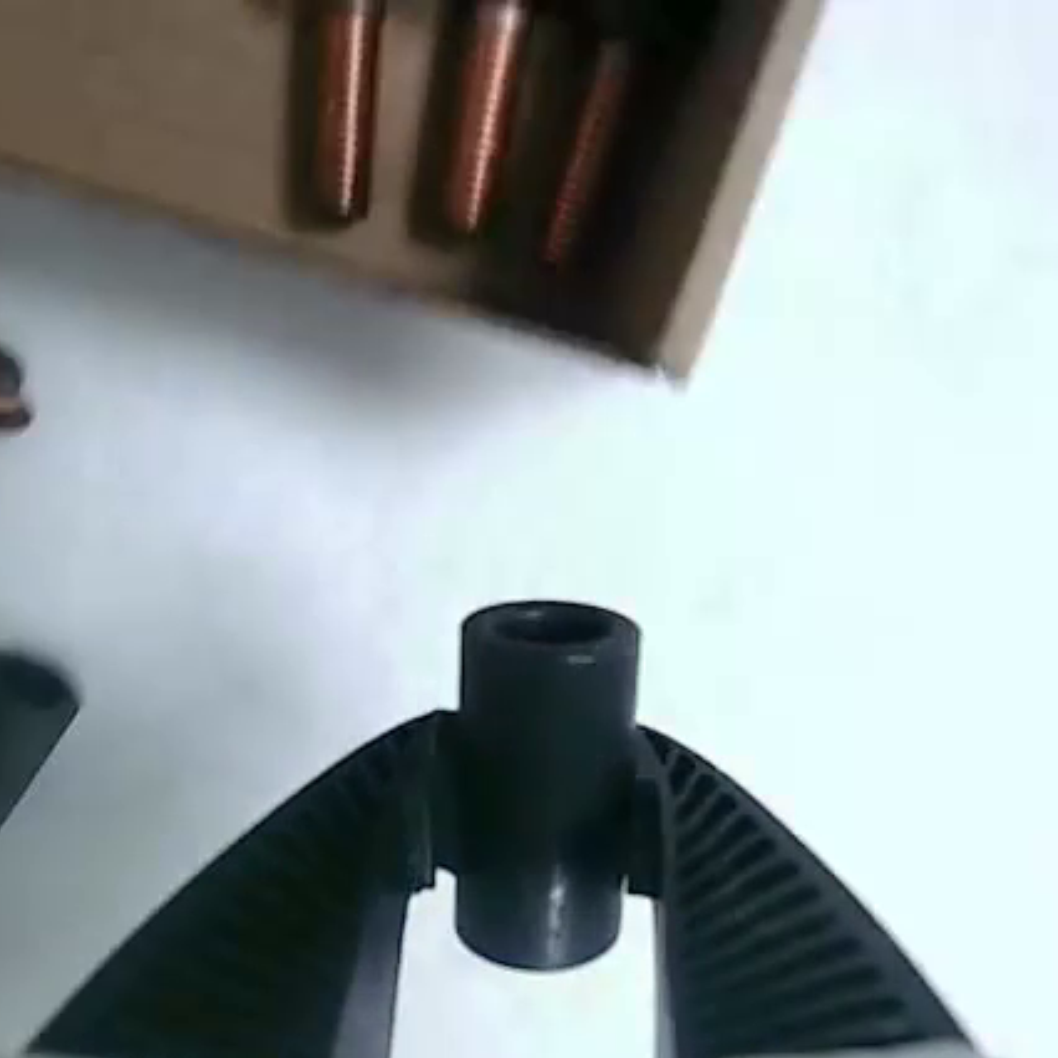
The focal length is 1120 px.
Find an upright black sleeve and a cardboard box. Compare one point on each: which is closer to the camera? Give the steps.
Upright black sleeve: at (550, 666), depth: about 11.8 cm
Cardboard box: at (137, 103), depth: about 16.3 cm
Depths: 11.8 < 16.3
Closer to the camera: upright black sleeve
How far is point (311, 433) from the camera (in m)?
0.181
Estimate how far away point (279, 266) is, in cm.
17.4
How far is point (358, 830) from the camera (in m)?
0.112
